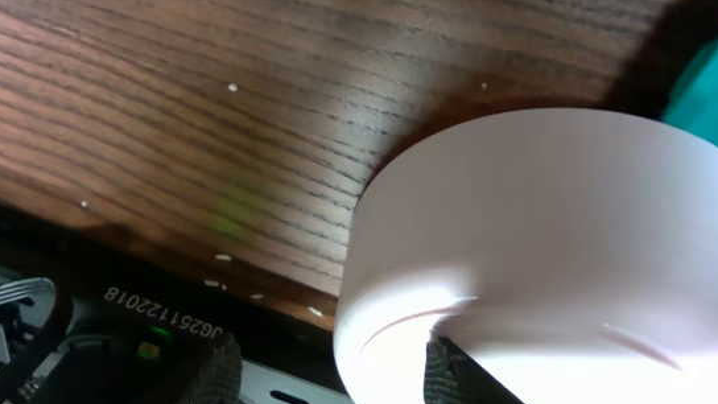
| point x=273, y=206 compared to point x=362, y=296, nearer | point x=362, y=296 |
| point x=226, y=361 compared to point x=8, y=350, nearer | point x=226, y=361 |
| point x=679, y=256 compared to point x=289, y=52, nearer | point x=679, y=256 |
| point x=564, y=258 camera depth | 9 centimetres |
